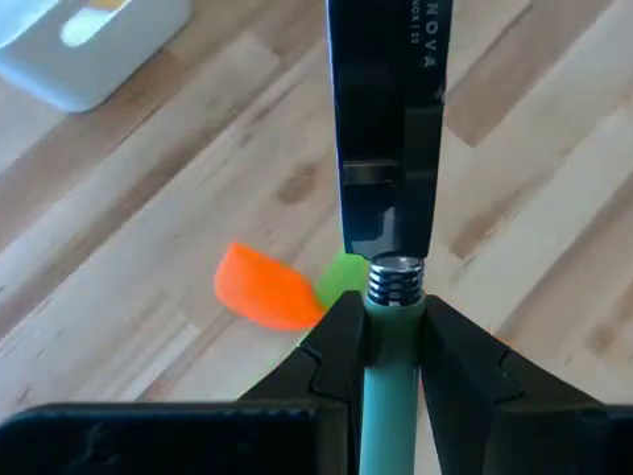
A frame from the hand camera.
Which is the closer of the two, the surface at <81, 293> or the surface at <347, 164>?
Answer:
Pretty sure it's the surface at <347, 164>.
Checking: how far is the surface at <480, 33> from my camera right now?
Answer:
0.298m or so.
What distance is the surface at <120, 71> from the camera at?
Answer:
It's roughly 0.295m from the lens.
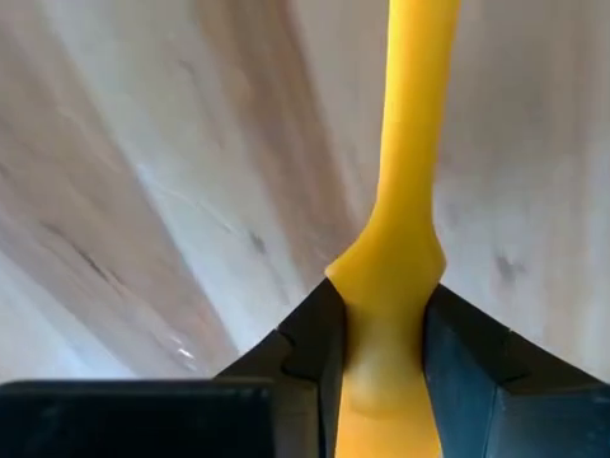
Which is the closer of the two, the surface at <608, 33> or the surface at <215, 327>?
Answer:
Pretty sure it's the surface at <608, 33>.
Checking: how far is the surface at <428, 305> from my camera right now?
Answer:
0.089m or so.
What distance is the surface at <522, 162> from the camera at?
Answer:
It's roughly 0.089m from the lens.
